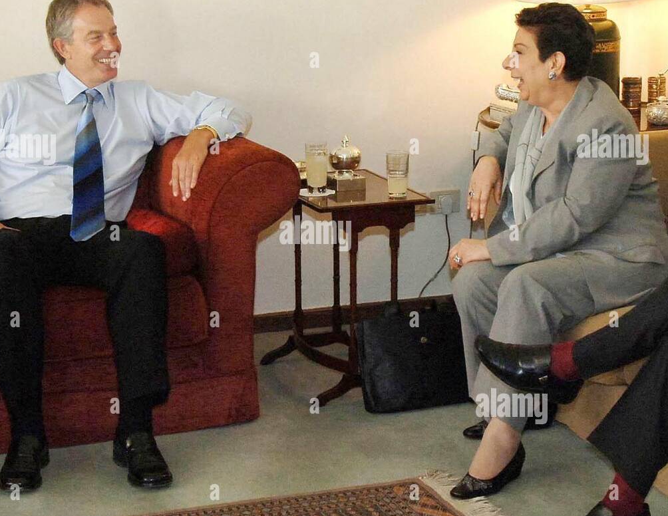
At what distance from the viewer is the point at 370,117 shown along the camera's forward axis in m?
3.66

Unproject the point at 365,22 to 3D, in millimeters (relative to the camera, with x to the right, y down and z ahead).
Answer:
(103, -769, 3585)

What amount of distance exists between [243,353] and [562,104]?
1037mm

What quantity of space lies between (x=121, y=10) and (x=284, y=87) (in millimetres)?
570

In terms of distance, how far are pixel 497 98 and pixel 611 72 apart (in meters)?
0.45

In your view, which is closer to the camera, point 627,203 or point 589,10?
point 627,203

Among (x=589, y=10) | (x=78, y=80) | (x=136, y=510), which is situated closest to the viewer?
(x=136, y=510)

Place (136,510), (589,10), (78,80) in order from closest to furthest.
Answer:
(136,510), (78,80), (589,10)

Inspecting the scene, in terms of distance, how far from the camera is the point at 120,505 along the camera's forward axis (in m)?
2.47

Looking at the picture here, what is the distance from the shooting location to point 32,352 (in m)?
2.55

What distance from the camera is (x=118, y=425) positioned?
8.74 ft

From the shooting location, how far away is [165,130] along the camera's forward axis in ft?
10.1

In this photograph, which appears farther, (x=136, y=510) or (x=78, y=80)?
(x=78, y=80)

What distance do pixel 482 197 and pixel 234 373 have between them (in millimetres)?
797

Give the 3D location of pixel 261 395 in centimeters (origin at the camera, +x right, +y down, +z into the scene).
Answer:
(-21, 40, 315)

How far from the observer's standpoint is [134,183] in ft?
9.98

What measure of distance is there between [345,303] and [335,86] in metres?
0.75

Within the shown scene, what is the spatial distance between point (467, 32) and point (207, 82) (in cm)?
91

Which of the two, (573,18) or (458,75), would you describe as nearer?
(573,18)

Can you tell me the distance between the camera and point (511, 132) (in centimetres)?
292

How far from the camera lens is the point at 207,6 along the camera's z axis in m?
3.41

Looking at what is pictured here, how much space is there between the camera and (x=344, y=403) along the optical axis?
10.1 feet

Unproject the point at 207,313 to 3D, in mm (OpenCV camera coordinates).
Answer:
(-322, 141, 2775)
